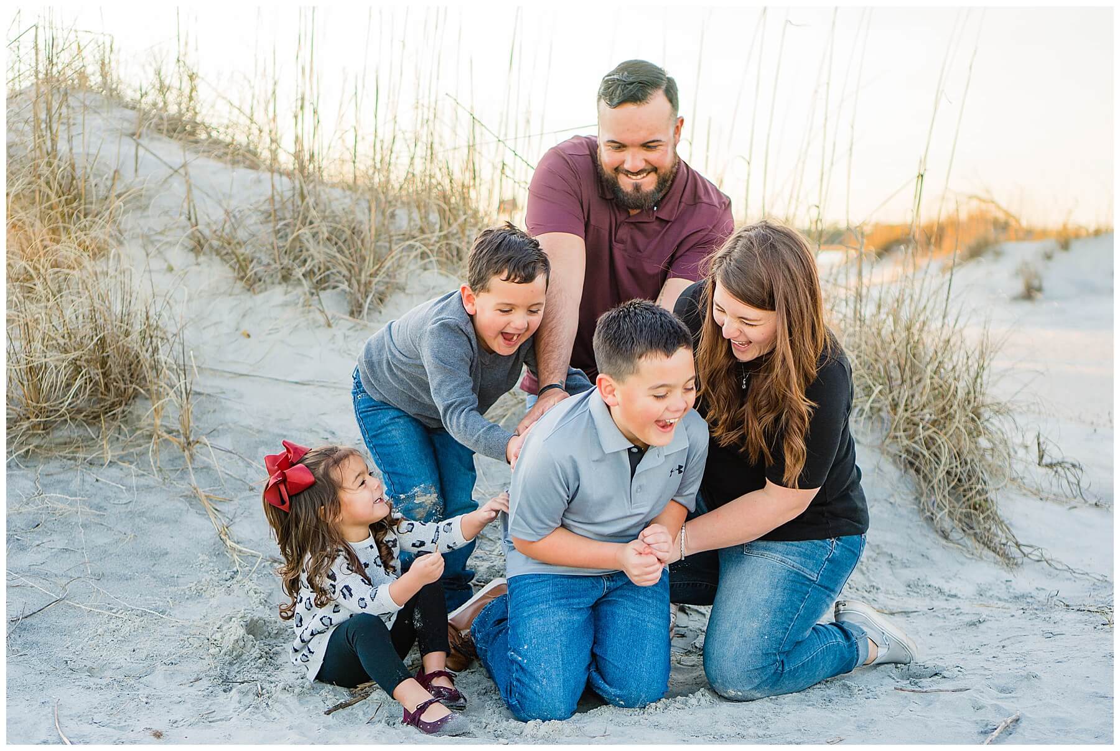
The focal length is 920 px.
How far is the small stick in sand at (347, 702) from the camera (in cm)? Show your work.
Edges: (325, 715), (372, 688)
True span ~ 15.7 cm
Span in the image = sqrt((372 - 325)**2 + (715 - 688)**2) = 54 px
Depth = focal length * true span / span in the image = 920 * 15.7 / 54 = 267.5 cm
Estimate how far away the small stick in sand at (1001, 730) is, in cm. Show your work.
Edges: (981, 743), (1020, 714)
True span ~ 12.5 cm
Span in the image = sqrt((1020 - 981)**2 + (743 - 714)**2) = 49 px
Depth = focal length * true span / span in the image = 920 * 12.5 / 49 = 234.7 cm
